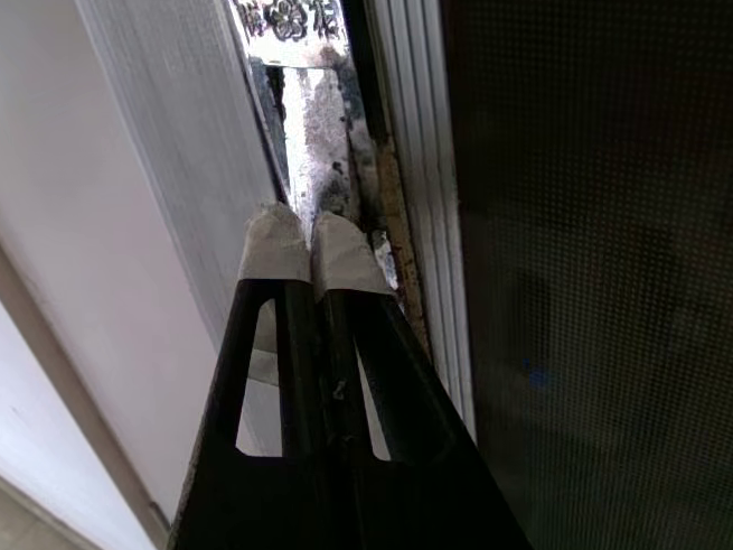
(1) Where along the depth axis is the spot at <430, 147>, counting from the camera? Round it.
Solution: Roughly 5 inches.
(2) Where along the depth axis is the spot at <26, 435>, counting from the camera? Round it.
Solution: Roughly 49 inches.
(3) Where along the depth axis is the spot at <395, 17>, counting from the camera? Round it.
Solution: Roughly 4 inches.
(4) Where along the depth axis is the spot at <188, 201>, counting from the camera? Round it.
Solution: Roughly 6 inches.
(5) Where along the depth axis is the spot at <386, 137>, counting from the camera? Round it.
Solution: Roughly 5 inches.
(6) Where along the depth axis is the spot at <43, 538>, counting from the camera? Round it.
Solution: Roughly 66 inches.
